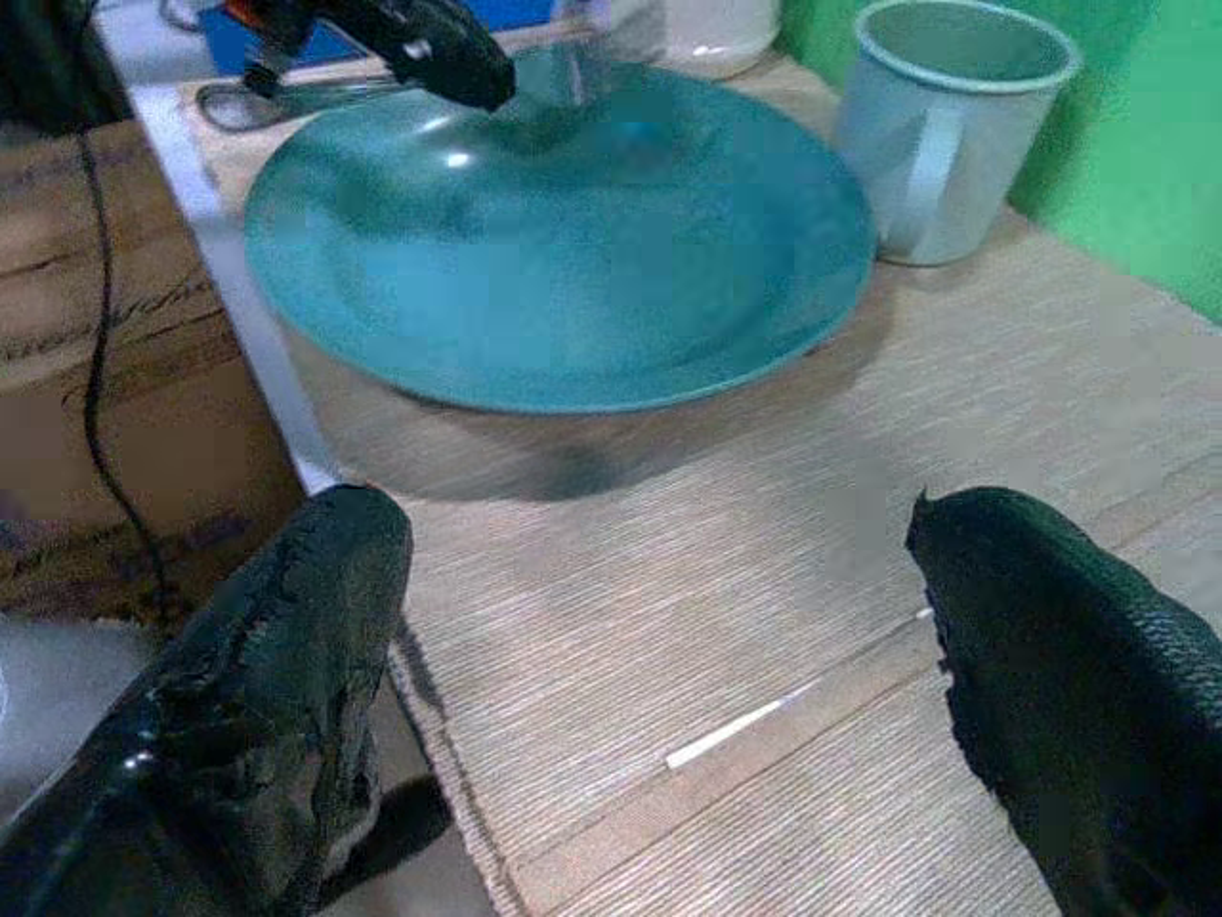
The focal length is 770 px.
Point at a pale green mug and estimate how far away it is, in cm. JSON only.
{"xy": [944, 123], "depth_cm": 27.3}
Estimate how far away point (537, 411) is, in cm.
23.2
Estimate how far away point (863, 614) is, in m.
0.223
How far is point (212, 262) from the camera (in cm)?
31.6
